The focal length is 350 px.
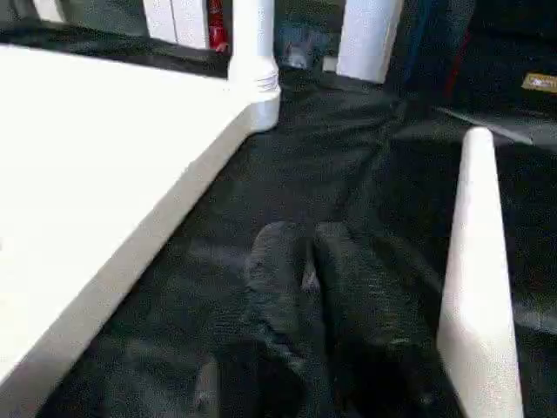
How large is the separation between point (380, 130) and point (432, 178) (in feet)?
0.289

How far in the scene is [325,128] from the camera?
1.177ft

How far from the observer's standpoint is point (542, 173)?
12.34 inches

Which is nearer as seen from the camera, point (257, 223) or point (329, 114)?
point (257, 223)

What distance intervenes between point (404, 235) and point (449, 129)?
7.40 inches

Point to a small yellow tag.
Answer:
[540, 82]

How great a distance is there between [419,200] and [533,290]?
98 mm

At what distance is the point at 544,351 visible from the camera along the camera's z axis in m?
0.186

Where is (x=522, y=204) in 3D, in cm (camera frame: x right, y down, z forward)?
(20.1, -0.6, 27.9)

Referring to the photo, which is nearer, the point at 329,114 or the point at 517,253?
the point at 517,253

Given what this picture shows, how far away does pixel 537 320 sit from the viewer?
200mm

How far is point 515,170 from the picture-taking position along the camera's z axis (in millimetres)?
316

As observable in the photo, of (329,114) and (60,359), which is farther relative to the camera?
(329,114)

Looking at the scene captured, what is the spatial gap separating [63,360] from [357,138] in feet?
0.975

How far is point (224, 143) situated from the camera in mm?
281

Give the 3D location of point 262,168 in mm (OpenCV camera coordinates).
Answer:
(-14, -37, 297)

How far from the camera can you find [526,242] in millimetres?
247

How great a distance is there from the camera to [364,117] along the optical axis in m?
0.381
